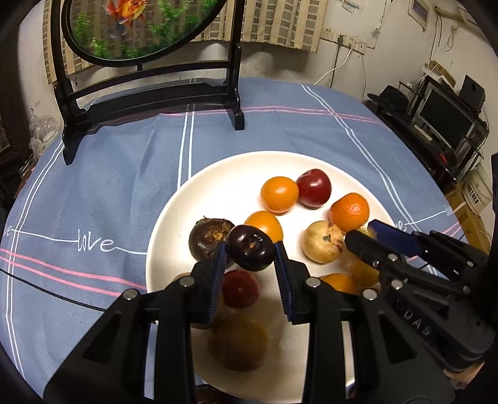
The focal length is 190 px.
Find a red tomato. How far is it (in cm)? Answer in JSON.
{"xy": [315, 187], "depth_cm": 19.0}
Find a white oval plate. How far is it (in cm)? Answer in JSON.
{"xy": [225, 190], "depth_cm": 20.3}
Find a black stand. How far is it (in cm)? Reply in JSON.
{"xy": [94, 118], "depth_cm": 25.9}
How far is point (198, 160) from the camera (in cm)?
25.7
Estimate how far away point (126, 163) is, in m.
0.23
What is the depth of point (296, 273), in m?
0.08
